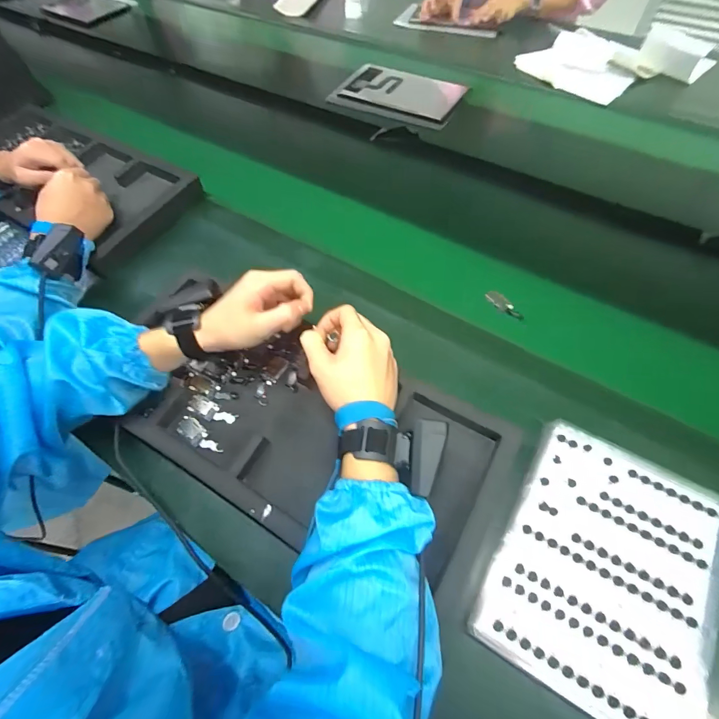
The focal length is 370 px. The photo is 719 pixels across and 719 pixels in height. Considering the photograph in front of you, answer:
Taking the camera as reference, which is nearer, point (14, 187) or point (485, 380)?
point (485, 380)

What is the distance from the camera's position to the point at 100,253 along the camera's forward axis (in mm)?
553

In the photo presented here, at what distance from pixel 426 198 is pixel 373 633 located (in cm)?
72.7

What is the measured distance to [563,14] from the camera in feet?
3.368

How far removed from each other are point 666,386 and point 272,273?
1.611 feet

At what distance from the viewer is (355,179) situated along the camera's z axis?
0.786 meters

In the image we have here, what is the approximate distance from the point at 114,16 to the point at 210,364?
1.323 meters

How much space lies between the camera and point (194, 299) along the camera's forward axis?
445mm

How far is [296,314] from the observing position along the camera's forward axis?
0.402 metres

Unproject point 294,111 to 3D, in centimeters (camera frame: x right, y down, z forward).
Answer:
(-14.1, -53.4, 81.6)

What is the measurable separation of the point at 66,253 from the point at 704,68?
1.290 m

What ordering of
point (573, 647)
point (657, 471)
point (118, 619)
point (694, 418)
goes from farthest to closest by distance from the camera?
point (694, 418) > point (657, 471) > point (573, 647) > point (118, 619)

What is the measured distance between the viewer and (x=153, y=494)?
408mm

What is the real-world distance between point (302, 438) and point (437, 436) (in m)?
0.154

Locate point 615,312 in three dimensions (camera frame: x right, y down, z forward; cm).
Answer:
(34.2, -6.2, 49.7)

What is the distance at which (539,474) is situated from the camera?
367mm

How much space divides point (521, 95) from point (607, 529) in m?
0.896

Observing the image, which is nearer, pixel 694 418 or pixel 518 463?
pixel 518 463

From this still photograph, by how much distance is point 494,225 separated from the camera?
2.332 ft

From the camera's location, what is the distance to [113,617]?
25.5 centimetres

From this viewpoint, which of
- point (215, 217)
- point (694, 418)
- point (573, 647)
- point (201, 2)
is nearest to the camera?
point (573, 647)

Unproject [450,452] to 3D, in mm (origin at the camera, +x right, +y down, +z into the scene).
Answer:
(98, 101, 399)
